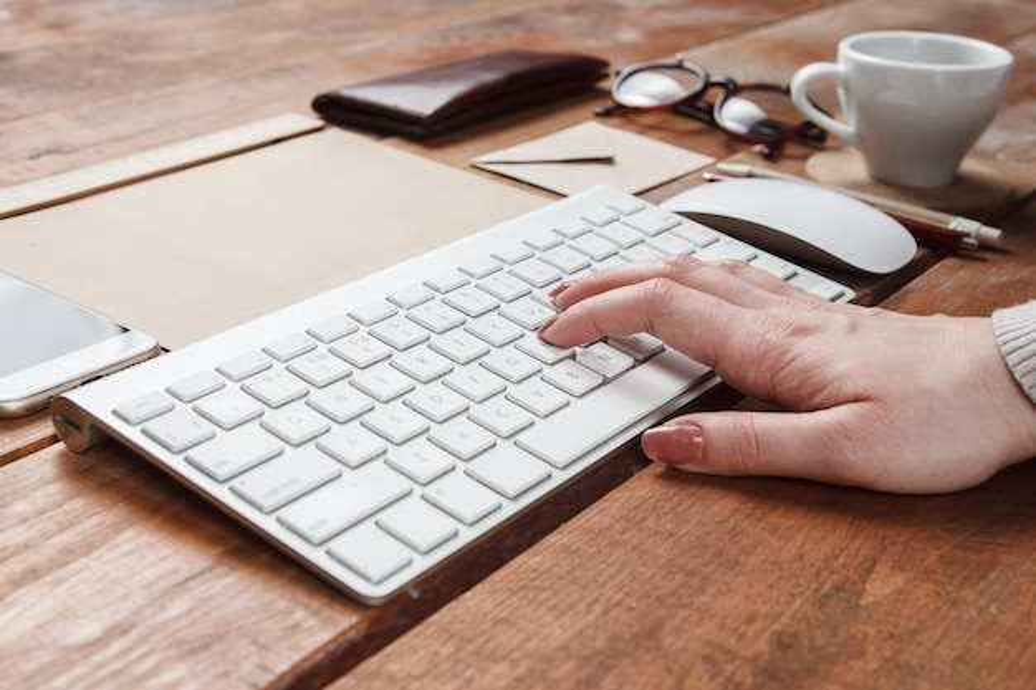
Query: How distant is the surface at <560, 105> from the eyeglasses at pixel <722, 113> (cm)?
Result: 9.1 centimeters
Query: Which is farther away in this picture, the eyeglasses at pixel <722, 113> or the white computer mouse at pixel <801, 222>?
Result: the eyeglasses
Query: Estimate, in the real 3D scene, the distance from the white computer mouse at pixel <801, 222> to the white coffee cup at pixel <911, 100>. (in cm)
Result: 11.1 centimeters
